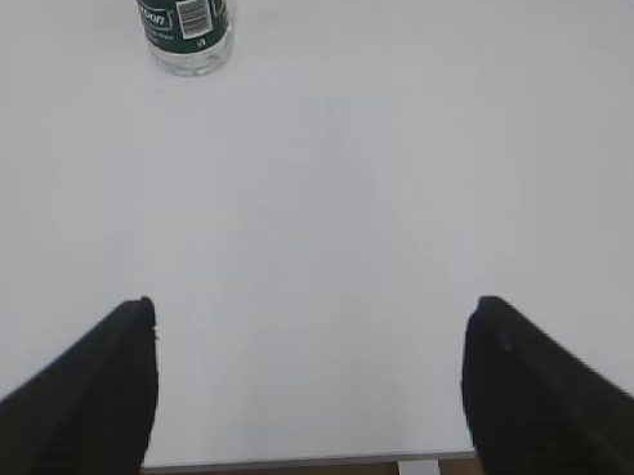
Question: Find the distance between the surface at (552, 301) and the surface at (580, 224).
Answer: 0.058 m.

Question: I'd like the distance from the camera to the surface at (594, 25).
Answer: 0.477 m.

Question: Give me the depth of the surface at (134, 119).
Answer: 0.428 m.

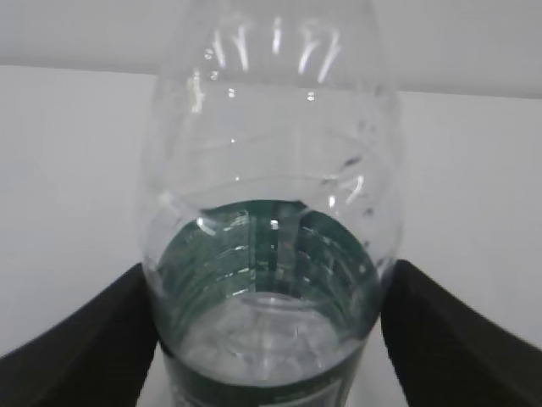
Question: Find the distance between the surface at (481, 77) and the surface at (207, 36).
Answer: 0.273 m.

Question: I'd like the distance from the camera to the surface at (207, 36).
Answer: 0.403 m.

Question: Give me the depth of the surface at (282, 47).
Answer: 0.408 m.

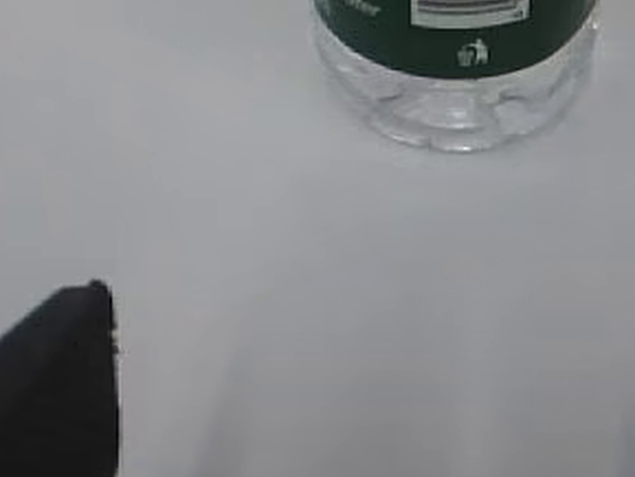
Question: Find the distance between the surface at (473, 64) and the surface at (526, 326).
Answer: 0.049 m.

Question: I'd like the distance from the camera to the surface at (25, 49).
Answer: 0.250 m.

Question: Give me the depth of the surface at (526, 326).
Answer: 0.196 m.

